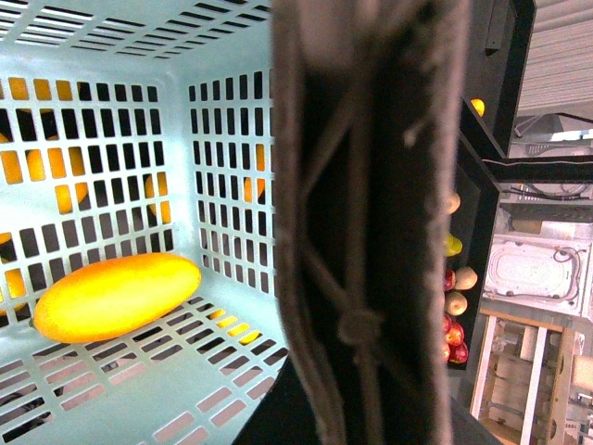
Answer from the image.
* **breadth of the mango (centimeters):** 5.8
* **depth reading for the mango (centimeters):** 26.2
